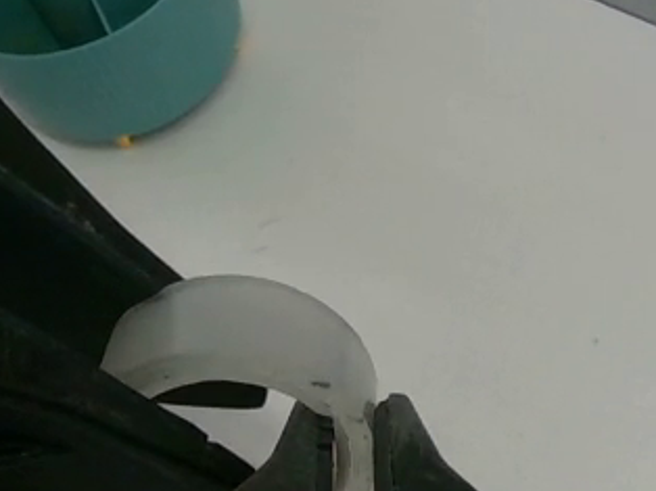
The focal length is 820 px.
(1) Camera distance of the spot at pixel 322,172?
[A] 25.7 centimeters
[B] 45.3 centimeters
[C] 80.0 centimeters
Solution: [B] 45.3 centimeters
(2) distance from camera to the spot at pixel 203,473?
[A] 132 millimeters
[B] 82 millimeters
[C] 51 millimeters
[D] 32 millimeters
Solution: [A] 132 millimeters
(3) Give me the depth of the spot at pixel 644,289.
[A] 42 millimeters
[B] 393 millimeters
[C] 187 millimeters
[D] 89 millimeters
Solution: [B] 393 millimeters
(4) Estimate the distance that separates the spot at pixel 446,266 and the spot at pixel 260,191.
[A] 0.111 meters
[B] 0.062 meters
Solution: [A] 0.111 meters
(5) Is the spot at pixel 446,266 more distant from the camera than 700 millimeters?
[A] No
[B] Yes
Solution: [A] No
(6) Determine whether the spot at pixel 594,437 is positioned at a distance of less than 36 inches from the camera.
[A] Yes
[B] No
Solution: [A] Yes
